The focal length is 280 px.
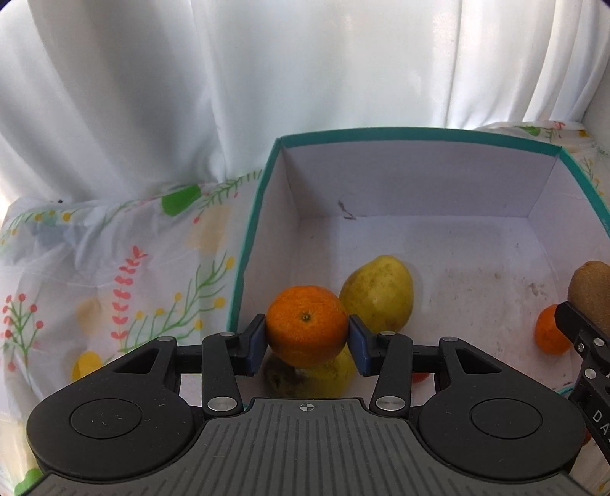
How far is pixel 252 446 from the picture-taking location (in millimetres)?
48

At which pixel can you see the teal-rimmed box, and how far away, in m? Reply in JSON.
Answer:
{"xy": [419, 134], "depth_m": 0.213}

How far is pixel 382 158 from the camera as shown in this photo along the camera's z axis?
237mm

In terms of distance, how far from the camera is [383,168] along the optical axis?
24.6cm

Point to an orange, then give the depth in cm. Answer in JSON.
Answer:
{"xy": [307, 326], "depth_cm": 12.5}

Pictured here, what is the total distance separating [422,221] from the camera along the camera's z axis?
28.7 cm

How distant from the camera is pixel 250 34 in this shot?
0.713 ft

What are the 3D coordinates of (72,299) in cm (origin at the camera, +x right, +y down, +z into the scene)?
(-29.1, 6.0, 26.5)

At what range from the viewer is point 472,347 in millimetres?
84

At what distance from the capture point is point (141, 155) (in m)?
0.299

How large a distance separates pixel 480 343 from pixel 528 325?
59 mm

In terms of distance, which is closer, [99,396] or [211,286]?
[99,396]

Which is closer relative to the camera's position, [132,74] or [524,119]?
[132,74]

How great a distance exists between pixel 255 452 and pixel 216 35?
11.82 inches

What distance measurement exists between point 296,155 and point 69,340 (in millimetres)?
328

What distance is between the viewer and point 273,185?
0.221 meters

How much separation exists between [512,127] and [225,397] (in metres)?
0.542

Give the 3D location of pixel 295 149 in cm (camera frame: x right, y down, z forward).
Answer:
(-0.8, -8.9, 23.7)

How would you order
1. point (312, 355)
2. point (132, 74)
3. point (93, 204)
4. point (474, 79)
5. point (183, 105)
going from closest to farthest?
point (312, 355) → point (132, 74) → point (183, 105) → point (474, 79) → point (93, 204)
